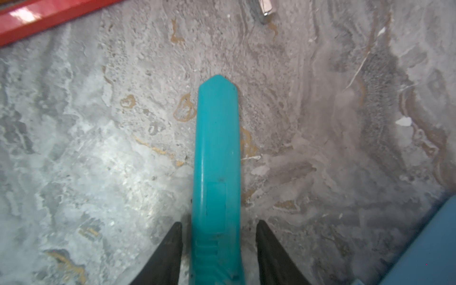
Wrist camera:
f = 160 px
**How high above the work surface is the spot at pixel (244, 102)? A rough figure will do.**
approximately 0 mm

